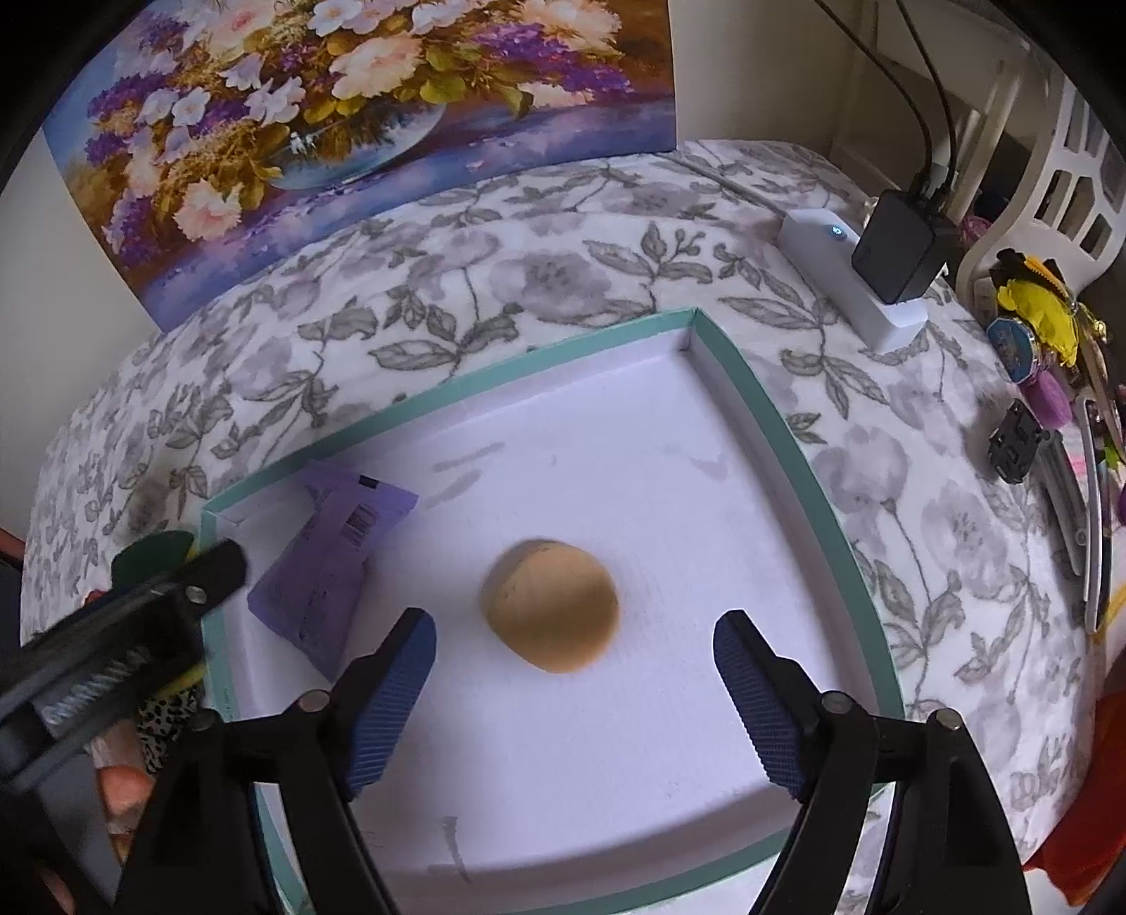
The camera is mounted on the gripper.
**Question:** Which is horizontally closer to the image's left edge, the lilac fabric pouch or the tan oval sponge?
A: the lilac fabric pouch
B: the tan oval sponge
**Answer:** A

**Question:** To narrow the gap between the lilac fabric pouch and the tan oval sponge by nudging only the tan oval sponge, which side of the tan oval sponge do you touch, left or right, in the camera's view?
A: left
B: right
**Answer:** B

